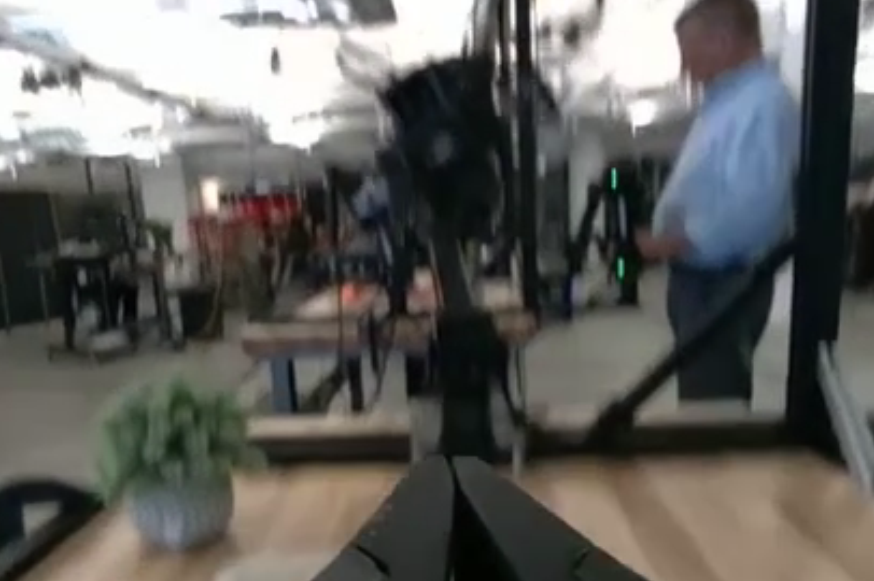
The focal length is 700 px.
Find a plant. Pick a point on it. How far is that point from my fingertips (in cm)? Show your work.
Where the fingertips would meet: at (462, 495), depth: about 11.0 cm
Plant: at (173, 429), depth: about 58.2 cm
Forward = object depth - fingertip depth = 58.2 - 11.0 = 47.2 cm
Right of the fingertips: about -19.7 cm
Down from the fingertips: about 2.8 cm
Total distance = sqrt(forward^2 + right^2 + down^2) = sqrt(47.2^2 + (-19.7)^2 + 2.8^2) = 51.2 cm
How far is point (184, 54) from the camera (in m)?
4.97
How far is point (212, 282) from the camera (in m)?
5.34
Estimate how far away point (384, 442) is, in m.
0.83
